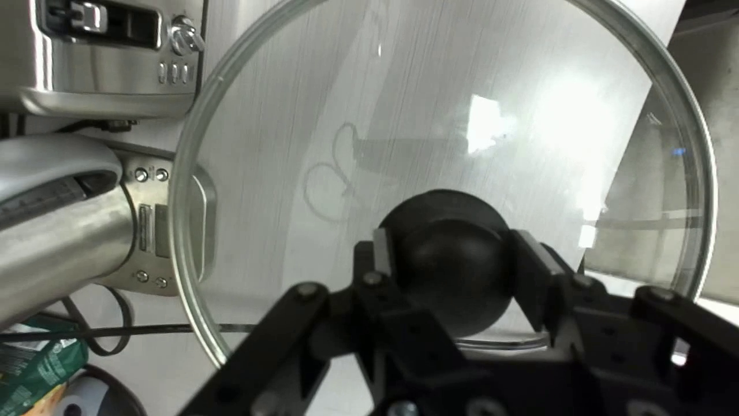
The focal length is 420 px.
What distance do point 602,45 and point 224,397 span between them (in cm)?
42.0

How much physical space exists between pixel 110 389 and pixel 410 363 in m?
0.562

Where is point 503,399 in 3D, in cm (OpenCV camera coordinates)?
(2.4, 3.4, 7.6)

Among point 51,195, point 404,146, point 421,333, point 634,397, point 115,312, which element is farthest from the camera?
point 115,312

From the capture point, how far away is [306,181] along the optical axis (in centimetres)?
46.1

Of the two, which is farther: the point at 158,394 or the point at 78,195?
the point at 158,394

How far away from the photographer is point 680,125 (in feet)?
0.646

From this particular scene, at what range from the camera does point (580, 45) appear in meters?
0.382

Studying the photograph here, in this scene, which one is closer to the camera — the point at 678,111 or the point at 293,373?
the point at 293,373

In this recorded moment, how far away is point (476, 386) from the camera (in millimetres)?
78

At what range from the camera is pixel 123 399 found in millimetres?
514

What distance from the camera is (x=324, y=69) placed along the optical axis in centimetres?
42.6

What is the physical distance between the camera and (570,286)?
0.403 ft

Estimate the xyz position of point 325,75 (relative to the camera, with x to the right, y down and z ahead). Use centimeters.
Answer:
(-4.5, -13.4, 42.7)

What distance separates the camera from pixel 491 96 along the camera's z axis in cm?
40.7

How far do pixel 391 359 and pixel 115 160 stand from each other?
1.182ft
